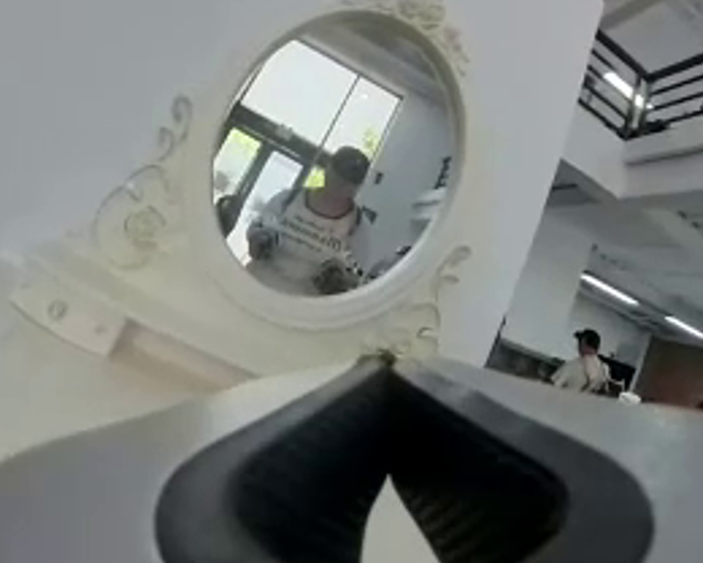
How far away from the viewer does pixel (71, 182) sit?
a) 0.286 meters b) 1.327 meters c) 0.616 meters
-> c)
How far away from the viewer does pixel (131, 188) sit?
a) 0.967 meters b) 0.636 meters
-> b)
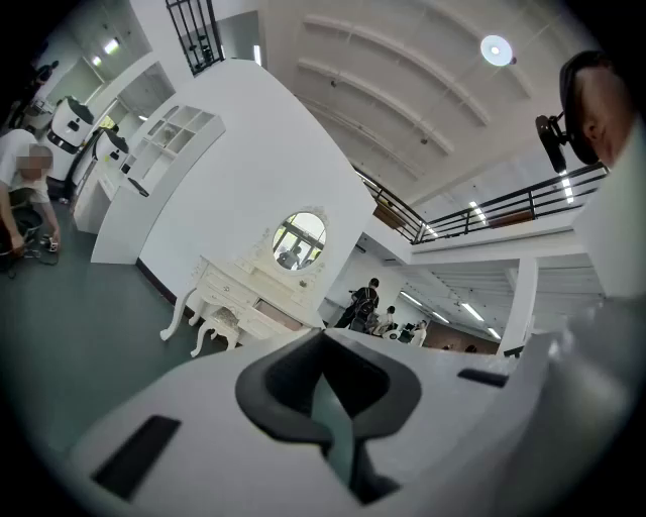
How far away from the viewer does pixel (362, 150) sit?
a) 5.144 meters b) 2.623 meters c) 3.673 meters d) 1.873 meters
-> a)
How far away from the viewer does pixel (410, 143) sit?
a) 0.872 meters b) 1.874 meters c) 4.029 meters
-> c)
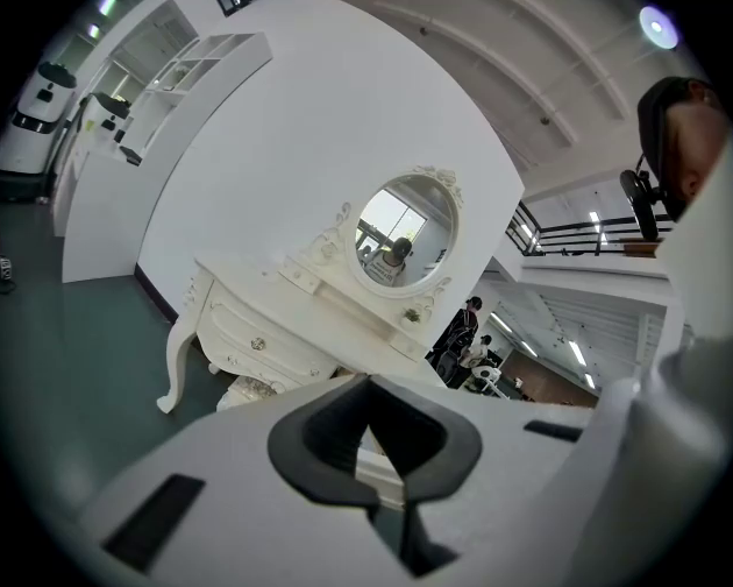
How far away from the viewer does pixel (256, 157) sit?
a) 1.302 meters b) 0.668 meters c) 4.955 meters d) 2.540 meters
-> b)
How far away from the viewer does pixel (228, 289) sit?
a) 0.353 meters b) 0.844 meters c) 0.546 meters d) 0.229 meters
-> a)
